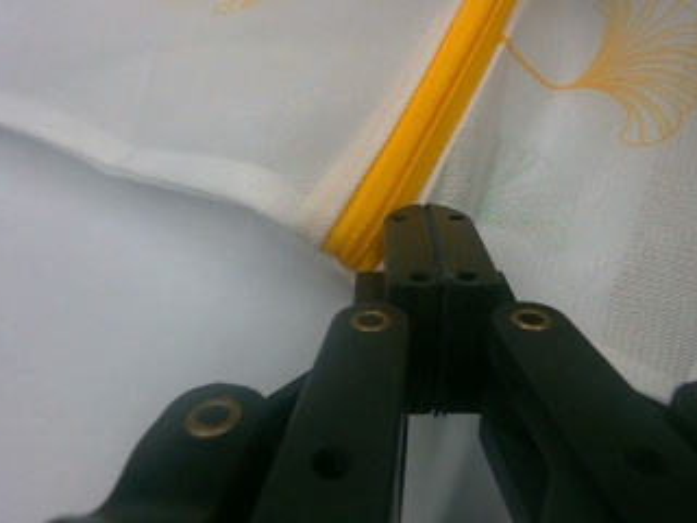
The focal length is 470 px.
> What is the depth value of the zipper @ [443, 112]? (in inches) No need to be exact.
5 in
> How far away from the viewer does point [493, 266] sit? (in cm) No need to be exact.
8 cm
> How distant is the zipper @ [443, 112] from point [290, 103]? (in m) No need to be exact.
0.04 m
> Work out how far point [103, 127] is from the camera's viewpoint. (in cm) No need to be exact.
15 cm
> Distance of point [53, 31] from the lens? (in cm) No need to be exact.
17 cm
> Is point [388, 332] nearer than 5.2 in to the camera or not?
Yes
